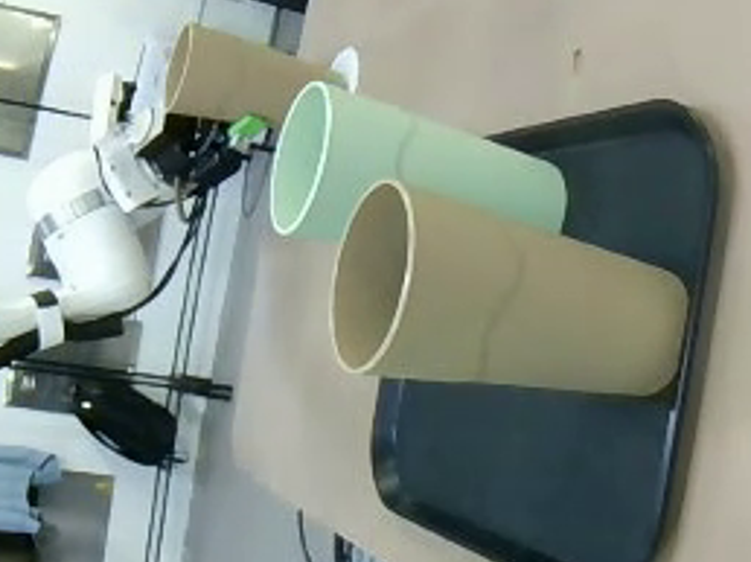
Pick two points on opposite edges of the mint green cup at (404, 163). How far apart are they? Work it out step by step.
Real size ≈ 16.1 cm
Edge pixels: (275, 163), (548, 163)
Size in the image = 548 − 275 = 273 px
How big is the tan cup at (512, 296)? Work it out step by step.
Real size ≈ 16.9 cm
Edge pixels: (335, 271), (686, 321)
Size in the image = √((686 − 335)² + (321 − 271)²) = 355 px
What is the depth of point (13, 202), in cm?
376.6
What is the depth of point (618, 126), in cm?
56.6
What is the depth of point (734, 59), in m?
0.50
